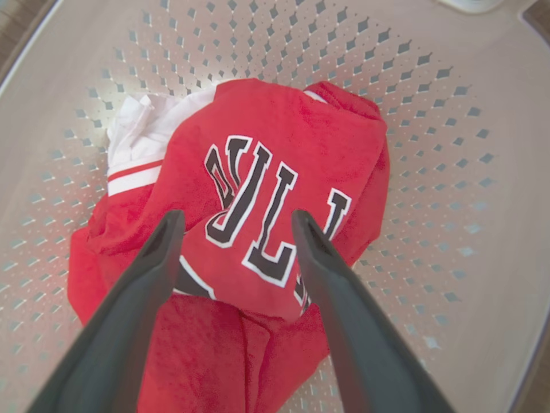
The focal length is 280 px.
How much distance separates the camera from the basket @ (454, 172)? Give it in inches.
6.7 in

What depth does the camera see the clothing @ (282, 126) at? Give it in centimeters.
15.8 cm

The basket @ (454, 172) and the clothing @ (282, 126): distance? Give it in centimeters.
10.3 cm

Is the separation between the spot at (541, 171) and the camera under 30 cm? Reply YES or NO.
YES

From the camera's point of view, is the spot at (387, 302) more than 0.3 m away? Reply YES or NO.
NO

